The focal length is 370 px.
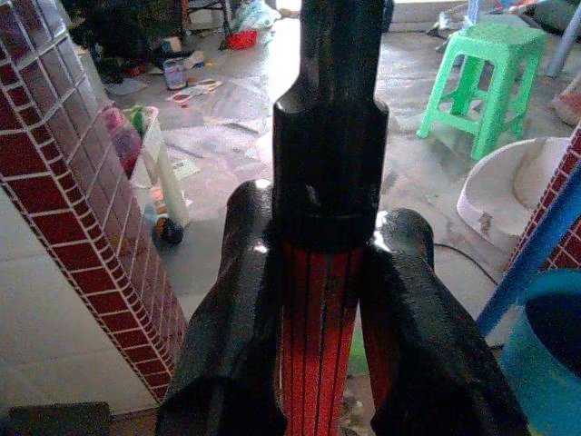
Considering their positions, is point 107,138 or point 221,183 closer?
point 107,138

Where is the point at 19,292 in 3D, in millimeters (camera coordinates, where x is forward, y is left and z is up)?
(514, 381, -105)

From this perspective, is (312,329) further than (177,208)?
No

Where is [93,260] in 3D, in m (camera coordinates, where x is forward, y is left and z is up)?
(0.476, 0.259, -0.055)

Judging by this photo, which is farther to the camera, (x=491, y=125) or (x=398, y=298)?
(x=491, y=125)

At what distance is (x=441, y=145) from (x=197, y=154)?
99.9 centimetres

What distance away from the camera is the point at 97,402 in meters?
0.738

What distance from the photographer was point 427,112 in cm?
148.3

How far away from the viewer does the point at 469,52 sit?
4.255 ft

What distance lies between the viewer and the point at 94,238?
1.500 ft

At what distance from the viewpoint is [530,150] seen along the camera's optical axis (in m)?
1.133

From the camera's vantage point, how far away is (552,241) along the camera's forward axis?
18.0 cm

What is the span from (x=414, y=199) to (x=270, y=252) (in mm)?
1253

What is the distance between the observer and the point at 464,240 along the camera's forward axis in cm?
110.6

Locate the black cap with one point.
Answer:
[328,137]

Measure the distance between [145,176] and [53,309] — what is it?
353mm

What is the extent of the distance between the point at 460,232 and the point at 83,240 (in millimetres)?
1026

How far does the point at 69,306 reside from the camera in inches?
21.17
